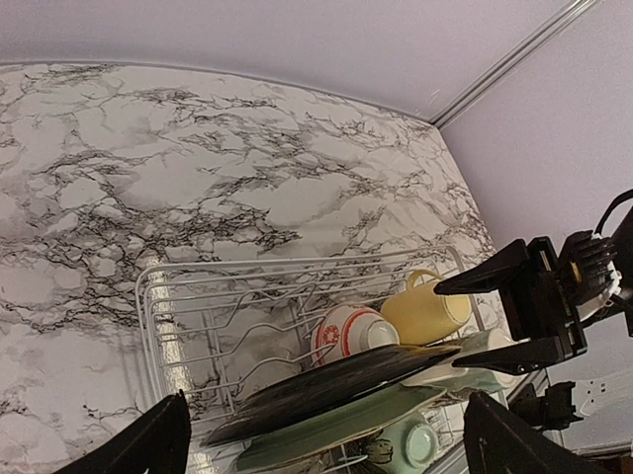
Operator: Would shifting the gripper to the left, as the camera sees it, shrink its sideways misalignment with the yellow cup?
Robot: no
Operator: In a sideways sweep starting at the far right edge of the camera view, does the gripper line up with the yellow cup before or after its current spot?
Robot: before
